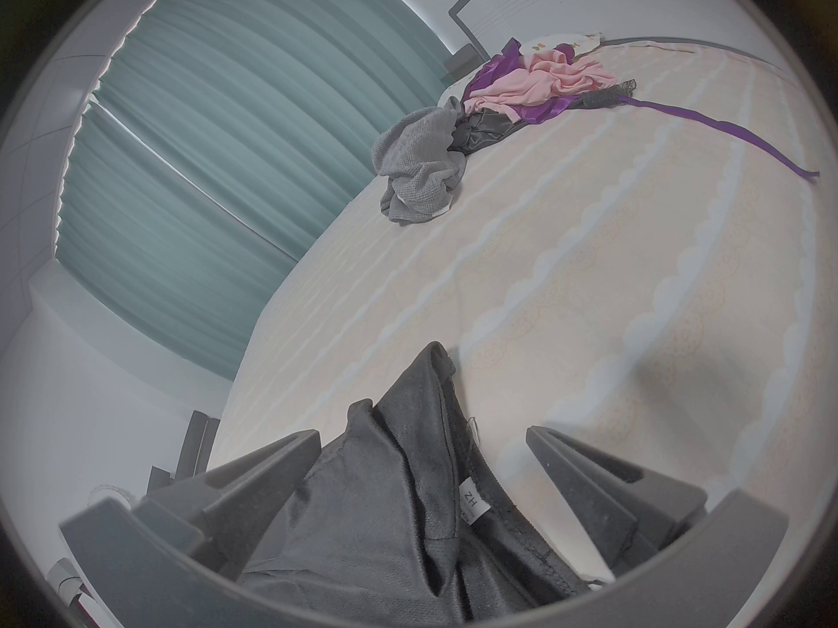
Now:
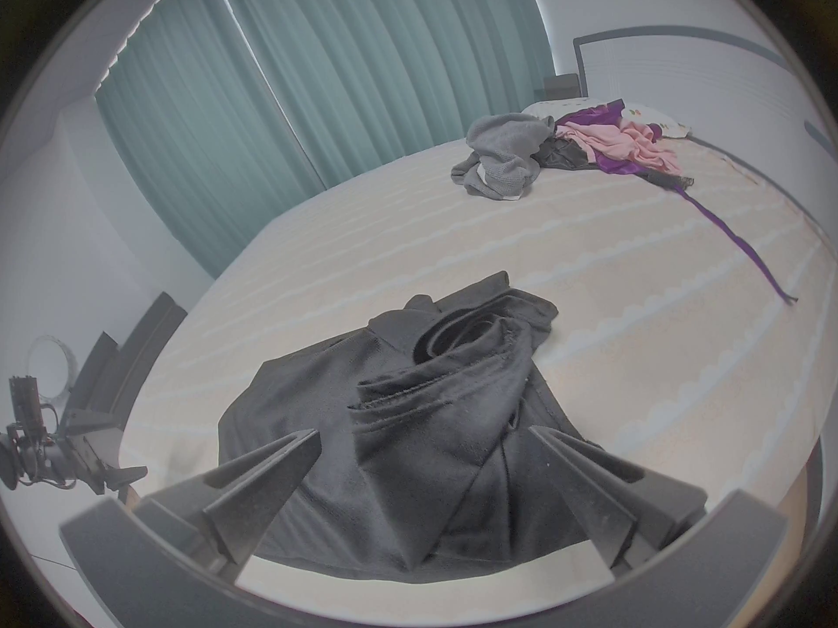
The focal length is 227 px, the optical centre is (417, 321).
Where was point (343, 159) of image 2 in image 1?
[300, 228]
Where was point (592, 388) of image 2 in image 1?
hidden
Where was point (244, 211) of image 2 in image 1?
[235, 311]
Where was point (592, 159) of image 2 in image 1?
[515, 118]
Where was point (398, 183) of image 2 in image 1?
[344, 238]
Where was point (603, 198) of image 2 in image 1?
[543, 158]
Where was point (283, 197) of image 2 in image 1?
[263, 284]
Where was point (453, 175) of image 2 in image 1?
[382, 210]
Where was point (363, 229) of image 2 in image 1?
[318, 309]
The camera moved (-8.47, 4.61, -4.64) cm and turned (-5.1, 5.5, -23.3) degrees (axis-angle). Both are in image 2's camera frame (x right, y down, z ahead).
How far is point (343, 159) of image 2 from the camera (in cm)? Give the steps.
Match in image 1: (300, 228)
Lens distortion: too large to triangulate
Depth by eye ~ 126.4 cm
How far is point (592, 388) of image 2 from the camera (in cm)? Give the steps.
Match in image 1: hidden, so can't triangulate
Depth by eye ~ 12.5 cm
